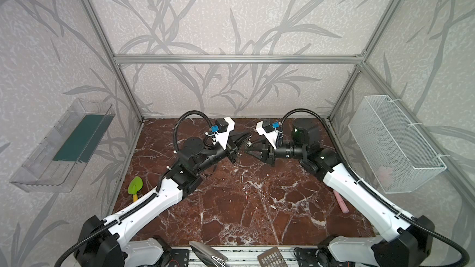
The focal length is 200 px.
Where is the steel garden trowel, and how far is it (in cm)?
(215, 261), 73.8 cm
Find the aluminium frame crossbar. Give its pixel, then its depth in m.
(118, 59), 0.942 m
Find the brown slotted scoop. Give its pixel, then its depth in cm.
(273, 264), 72.7 cm
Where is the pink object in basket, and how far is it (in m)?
(384, 174), 0.745 m
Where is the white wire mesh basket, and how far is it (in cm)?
(403, 166), 63.2 cm
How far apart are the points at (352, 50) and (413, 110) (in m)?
0.39
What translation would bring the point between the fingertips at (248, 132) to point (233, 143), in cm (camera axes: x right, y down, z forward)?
-5.0, 3.2, -4.7
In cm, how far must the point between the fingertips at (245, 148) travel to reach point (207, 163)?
15.1
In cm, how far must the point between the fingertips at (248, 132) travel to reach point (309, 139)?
18.7
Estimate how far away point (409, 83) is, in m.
0.76
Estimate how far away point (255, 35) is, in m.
0.91
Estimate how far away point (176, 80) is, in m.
1.08
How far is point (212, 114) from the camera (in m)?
1.27
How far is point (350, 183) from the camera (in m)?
0.48
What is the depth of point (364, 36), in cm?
90.2
